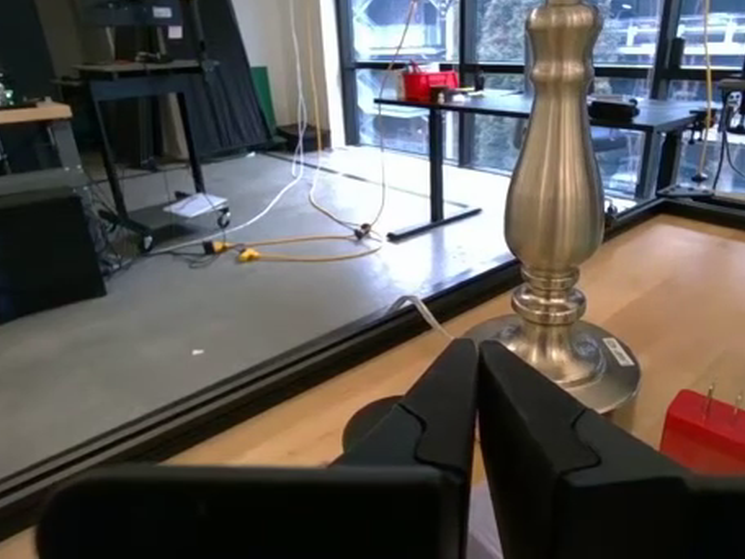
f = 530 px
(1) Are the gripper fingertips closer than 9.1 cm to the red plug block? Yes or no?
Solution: No
